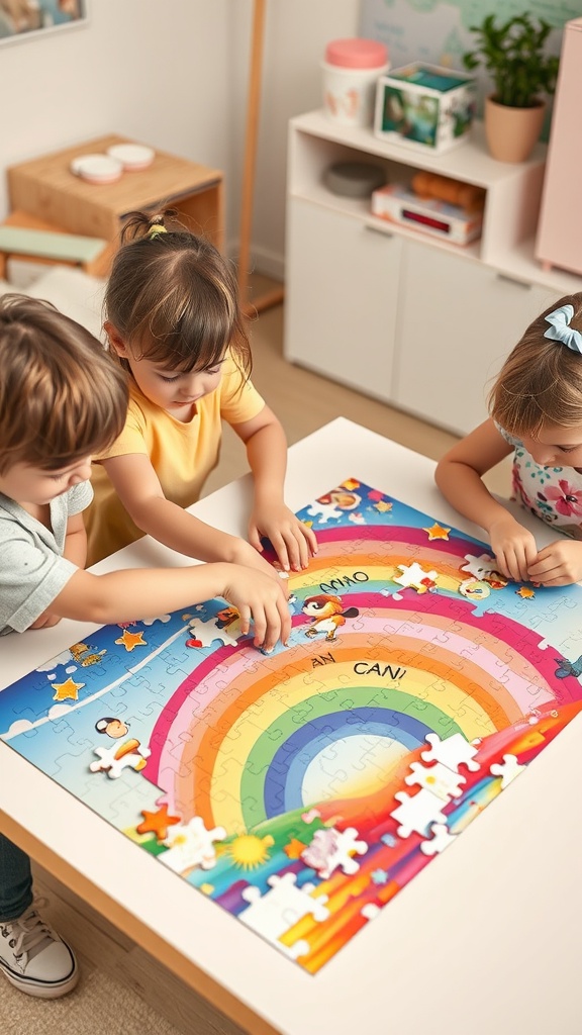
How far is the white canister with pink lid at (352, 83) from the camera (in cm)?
266.2
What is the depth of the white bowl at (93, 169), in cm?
277.7
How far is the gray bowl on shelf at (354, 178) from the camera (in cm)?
280.7
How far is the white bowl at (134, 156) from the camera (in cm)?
286.1
